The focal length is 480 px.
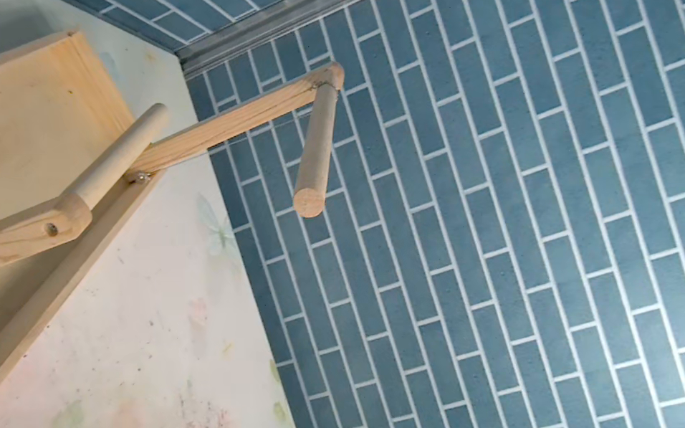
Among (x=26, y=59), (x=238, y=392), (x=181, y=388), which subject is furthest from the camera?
(x=238, y=392)

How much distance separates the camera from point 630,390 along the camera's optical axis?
2.124 feet

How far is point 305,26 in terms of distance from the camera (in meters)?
0.73

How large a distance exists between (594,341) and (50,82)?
706mm

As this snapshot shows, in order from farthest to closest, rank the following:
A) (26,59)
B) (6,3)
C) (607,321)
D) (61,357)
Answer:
(607,321) > (6,3) > (26,59) > (61,357)

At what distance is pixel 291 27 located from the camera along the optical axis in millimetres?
723

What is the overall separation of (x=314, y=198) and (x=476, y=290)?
1.578 ft

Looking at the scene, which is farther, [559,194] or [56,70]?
[559,194]

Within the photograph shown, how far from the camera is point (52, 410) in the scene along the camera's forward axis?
0.36 meters

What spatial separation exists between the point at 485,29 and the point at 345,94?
0.21 metres

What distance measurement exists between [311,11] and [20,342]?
54.9 centimetres

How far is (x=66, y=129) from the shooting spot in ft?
1.48

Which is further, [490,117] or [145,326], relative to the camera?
[490,117]

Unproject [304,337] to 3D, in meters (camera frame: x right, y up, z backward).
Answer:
(-0.061, -0.186, -0.770)

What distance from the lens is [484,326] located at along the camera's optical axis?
694 mm

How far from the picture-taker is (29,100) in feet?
1.38

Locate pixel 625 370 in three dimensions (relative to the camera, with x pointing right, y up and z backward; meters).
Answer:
(0.389, -0.201, -0.647)

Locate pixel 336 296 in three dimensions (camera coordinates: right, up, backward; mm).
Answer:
(-9, -122, -751)

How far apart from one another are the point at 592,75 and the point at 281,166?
0.46 m

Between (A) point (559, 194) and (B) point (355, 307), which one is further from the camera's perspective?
(B) point (355, 307)

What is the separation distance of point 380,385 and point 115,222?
0.47m

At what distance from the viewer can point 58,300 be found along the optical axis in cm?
34.3

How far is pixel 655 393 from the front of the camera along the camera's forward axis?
638mm
